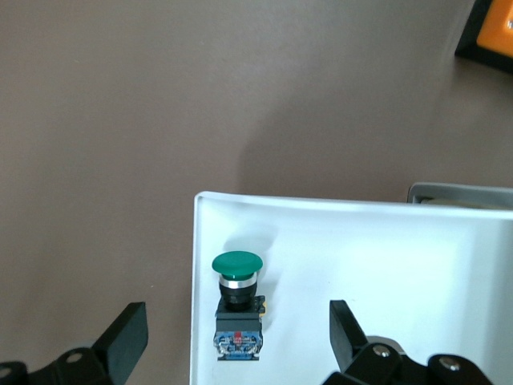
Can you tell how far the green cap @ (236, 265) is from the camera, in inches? roughly 9.1 in
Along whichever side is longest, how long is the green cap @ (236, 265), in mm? roughly 37 mm
